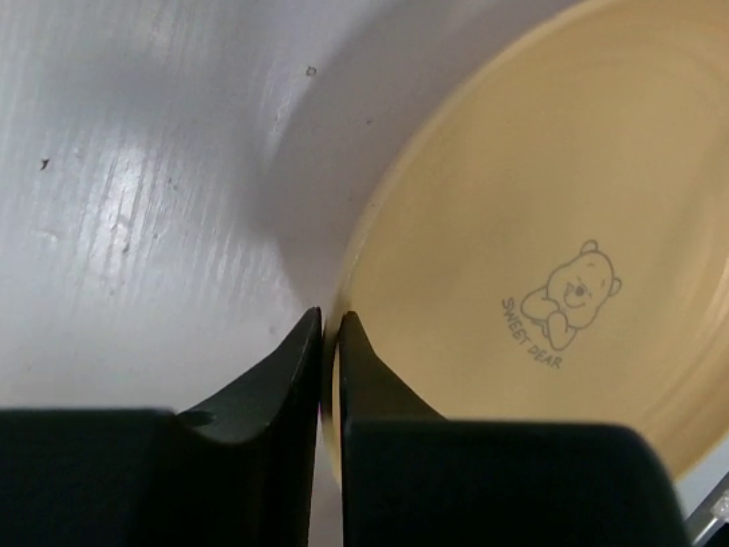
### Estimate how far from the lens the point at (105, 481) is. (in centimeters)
approximately 3.1 centimeters

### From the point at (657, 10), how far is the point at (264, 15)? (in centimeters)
approximately 11.3 centimeters

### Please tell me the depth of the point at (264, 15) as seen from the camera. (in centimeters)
approximately 13.6 centimeters

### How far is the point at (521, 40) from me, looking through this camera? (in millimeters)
approximately 149 millimeters

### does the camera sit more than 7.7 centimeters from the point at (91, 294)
yep

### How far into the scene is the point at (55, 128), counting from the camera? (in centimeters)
approximately 13.8 centimeters

